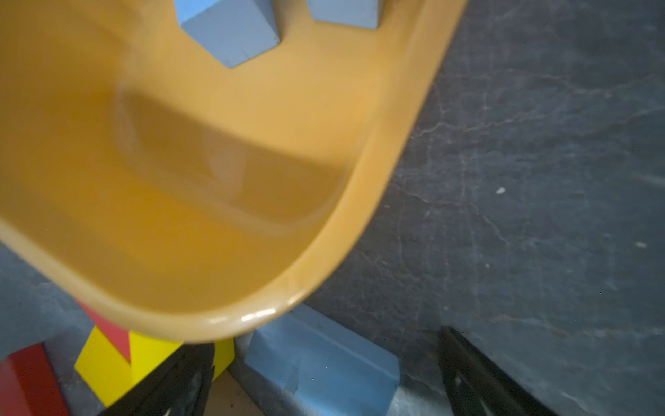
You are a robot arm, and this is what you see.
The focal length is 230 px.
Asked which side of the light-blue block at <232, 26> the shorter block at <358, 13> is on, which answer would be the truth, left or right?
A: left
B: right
B: right
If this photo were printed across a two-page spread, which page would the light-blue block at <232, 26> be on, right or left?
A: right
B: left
B: left
